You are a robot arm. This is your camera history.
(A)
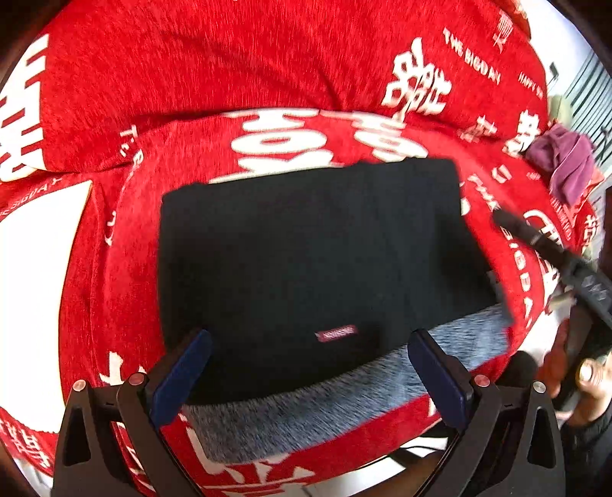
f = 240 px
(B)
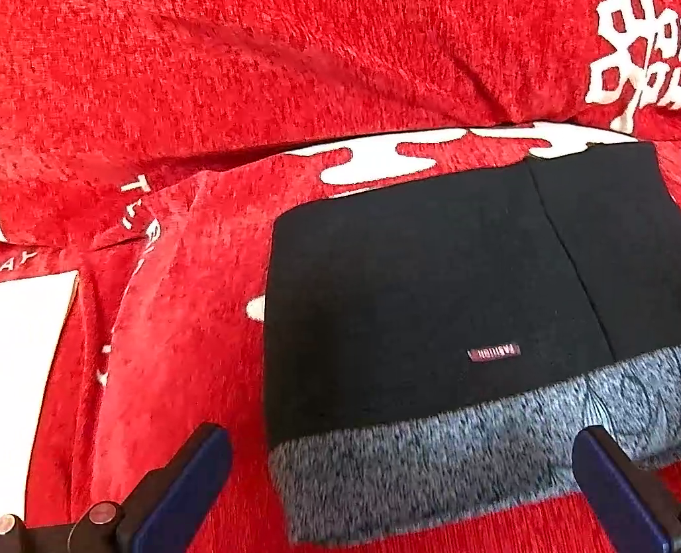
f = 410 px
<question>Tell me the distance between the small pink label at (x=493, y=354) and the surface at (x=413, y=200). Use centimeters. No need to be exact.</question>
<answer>Approximately 11 centimeters</answer>
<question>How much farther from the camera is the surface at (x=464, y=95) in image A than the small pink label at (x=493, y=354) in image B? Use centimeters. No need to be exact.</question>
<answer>23 centimeters</answer>
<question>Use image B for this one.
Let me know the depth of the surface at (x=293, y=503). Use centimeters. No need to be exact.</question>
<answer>Approximately 14 centimeters</answer>
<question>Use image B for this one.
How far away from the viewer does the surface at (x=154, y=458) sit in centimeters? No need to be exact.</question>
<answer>Approximately 22 centimeters</answer>
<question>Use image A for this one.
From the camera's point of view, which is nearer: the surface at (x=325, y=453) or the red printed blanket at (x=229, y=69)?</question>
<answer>The surface at (x=325, y=453)</answer>
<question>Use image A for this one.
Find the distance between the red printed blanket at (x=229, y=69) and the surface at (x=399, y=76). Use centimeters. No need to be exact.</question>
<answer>Approximately 31 centimeters</answer>
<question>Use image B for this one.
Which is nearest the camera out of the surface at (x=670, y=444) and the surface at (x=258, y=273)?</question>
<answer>The surface at (x=670, y=444)</answer>
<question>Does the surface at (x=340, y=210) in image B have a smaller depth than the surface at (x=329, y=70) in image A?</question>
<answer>Yep</answer>
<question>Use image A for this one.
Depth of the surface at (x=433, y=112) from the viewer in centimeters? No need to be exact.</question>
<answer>Approximately 42 centimeters</answer>
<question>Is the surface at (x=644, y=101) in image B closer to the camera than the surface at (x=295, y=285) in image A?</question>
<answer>Nope</answer>
